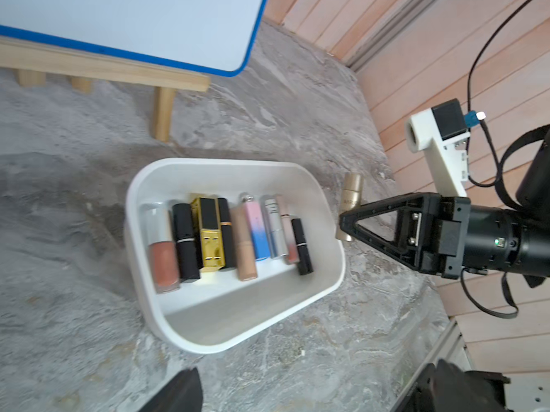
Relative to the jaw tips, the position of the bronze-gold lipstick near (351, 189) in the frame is higher.
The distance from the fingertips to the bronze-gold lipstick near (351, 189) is 8 in.
